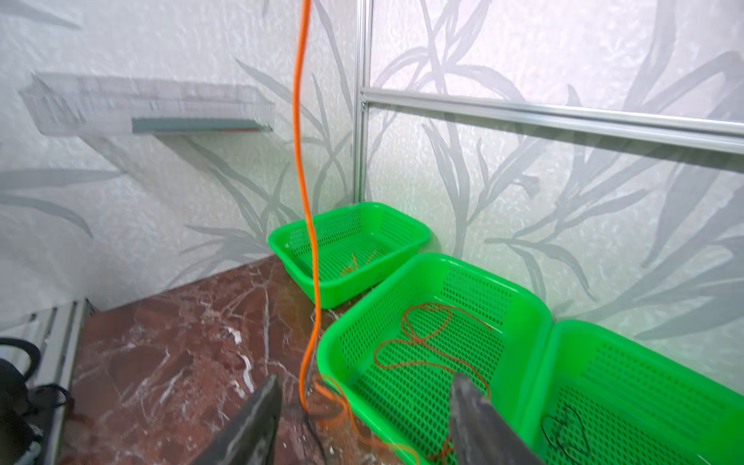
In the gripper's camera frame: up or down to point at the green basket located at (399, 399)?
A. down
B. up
A. down
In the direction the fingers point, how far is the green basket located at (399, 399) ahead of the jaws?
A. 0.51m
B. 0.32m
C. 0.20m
C. 0.20m
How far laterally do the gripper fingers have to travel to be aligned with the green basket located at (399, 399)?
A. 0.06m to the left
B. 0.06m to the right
B. 0.06m to the right
